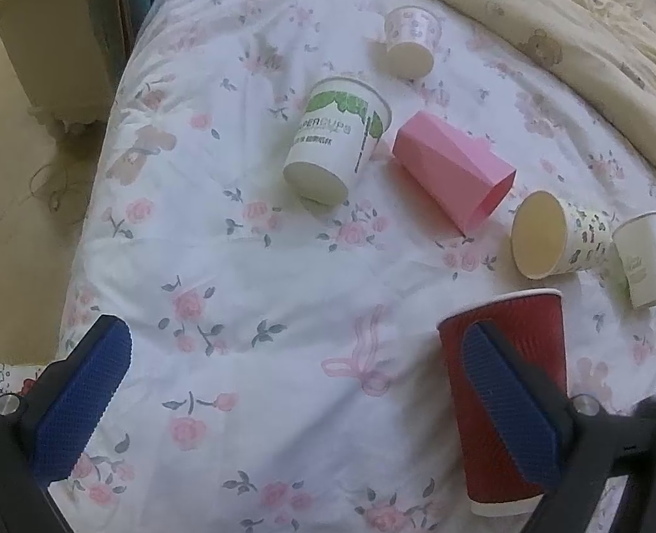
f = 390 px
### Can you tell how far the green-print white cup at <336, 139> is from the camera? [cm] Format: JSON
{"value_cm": 26.3}

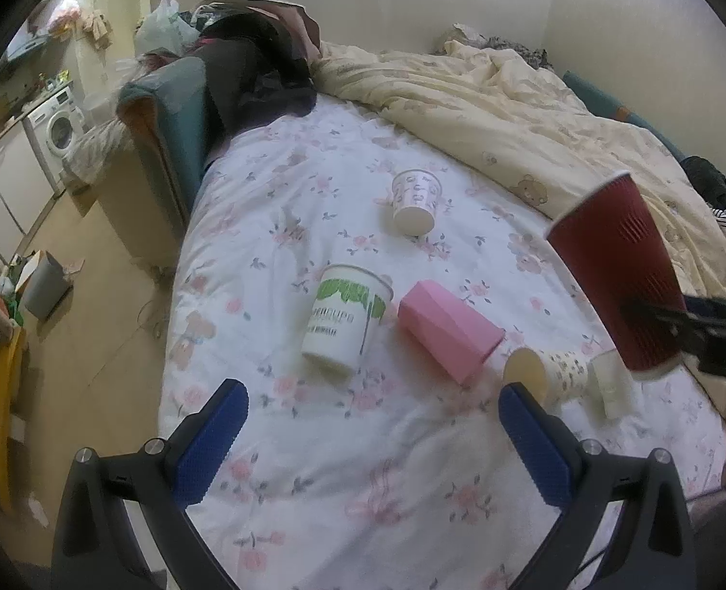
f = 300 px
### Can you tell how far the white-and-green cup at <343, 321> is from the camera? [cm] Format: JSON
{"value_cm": 23.9}

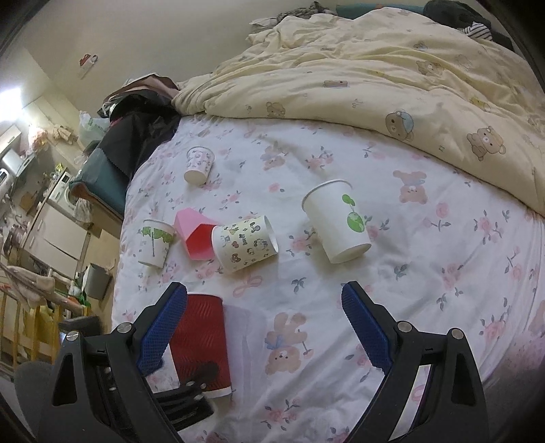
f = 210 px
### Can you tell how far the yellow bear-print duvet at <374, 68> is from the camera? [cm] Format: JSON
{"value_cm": 33.4}

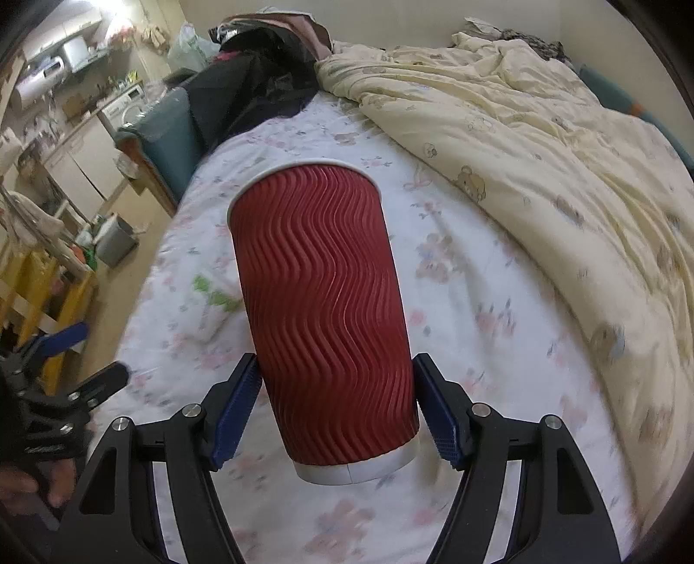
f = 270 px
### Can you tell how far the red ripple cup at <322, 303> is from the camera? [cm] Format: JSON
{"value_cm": 9.0}

